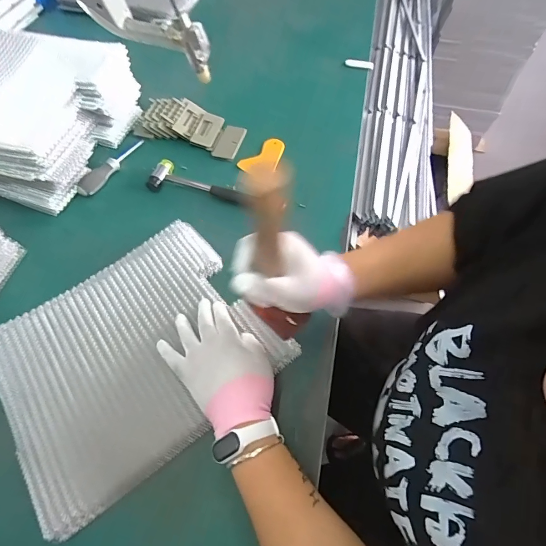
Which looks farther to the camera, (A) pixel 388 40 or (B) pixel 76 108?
(A) pixel 388 40

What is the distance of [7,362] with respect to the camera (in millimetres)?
462

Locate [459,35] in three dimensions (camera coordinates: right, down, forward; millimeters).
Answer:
(680, -867, 1323)

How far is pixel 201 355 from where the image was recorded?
44.6 cm

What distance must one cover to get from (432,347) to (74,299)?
470mm

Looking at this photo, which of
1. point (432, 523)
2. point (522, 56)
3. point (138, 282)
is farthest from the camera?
point (522, 56)

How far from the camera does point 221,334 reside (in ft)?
1.48

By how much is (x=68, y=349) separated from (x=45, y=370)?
35 mm

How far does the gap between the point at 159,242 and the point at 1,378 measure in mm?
266

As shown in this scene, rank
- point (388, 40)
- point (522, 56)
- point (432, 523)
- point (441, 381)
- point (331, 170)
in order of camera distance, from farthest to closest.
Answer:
point (522, 56) → point (388, 40) → point (331, 170) → point (441, 381) → point (432, 523)

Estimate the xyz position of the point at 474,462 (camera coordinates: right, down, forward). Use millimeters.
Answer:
(145, 137, 262)

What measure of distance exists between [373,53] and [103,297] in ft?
3.28

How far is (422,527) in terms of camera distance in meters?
0.26

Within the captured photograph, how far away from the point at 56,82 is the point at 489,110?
1582 millimetres

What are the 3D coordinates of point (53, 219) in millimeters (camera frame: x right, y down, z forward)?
(-372, -91, 614)

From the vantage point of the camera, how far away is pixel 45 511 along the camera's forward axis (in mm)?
383

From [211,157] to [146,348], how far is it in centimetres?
37.2

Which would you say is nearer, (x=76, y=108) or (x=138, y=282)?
(x=138, y=282)

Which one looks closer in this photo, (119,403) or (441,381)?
(441,381)

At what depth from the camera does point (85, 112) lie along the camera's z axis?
63.8cm

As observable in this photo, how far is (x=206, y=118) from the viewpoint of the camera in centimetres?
71.3

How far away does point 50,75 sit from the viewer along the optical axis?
22.99 inches

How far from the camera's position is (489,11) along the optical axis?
125.1cm
